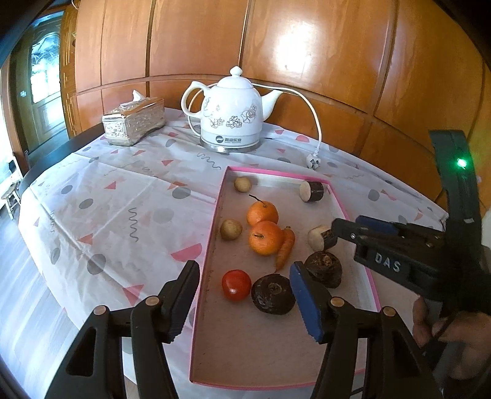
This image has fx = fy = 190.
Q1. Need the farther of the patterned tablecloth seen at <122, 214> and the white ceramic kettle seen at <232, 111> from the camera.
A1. I'd go with the white ceramic kettle.

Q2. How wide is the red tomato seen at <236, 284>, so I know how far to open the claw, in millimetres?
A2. 29 millimetres, roughly.

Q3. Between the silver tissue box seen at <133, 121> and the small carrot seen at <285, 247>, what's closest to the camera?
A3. It's the small carrot.

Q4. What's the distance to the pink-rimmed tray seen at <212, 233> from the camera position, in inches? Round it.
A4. That's 8 inches.

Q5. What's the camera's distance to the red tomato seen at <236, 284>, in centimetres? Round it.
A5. About 17 centimetres from the camera.

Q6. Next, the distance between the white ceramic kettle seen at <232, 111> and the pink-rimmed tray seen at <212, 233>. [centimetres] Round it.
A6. approx 27 centimetres

